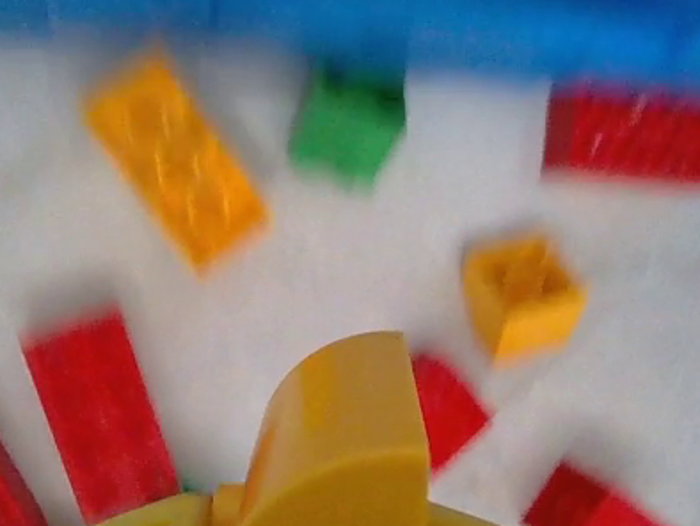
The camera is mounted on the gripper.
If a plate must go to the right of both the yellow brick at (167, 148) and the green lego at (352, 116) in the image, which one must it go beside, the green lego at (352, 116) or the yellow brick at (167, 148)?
the green lego
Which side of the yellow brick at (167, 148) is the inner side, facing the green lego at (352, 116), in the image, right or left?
right
